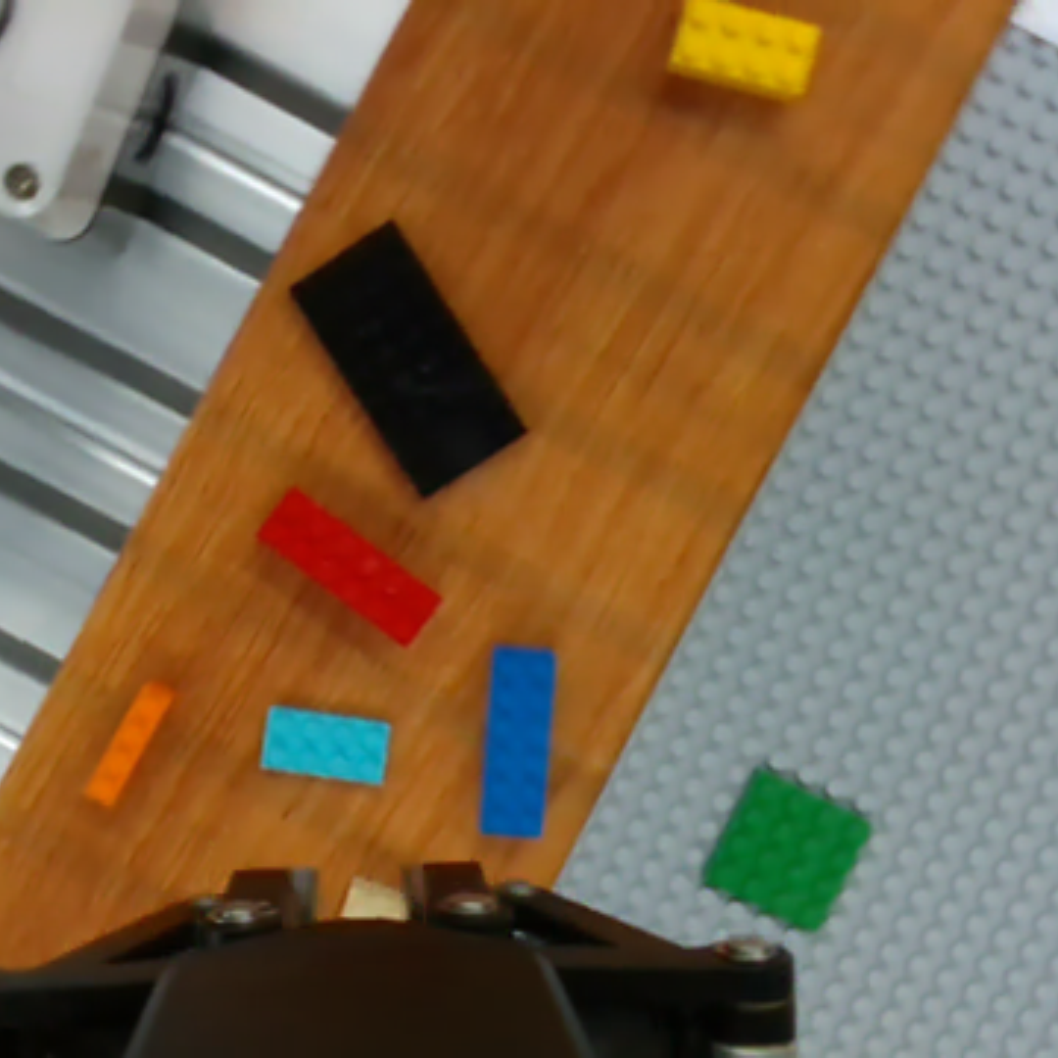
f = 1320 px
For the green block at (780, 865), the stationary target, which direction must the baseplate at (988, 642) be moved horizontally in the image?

Left.

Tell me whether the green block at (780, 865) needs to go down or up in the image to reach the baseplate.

Up.

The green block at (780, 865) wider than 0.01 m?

Yes.

